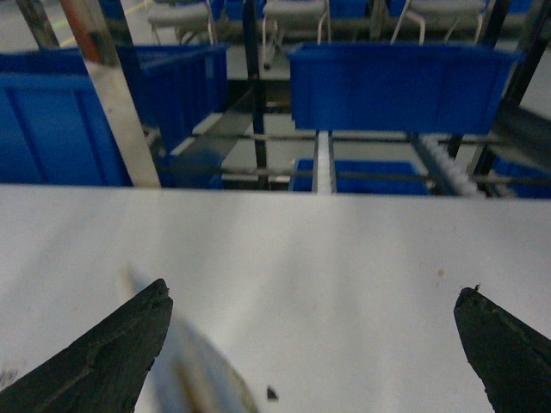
<question>For this image, is the spot at pixel (115,98) less than 80 cm away from the camera? (yes/no)</question>
<answer>Yes</answer>
<question>Which is the closer of the two, the table seen at (327,250) or the spot at pixel (215,157)?</question>
<answer>table seen at (327,250)</answer>
<question>The spot at pixel (260,339) further away than the spot at pixel (362,114)? (yes/no)</question>
<answer>No</answer>
<question>What's the distance to the spot at pixel (15,339) from the camera position in centimetres? Leave out the unit.</question>
<answer>29.4</answer>
<question>Guess how far the spot at pixel (201,240) is from the lens. In centimetres, please. Leave out the unit.</question>
<answer>37.4</answer>
<question>In the actual world, the table seen at (327,250) is how far from the spot at pixel (115,98) in centimetres? Leave out the unit.</question>
<answer>27.5</answer>
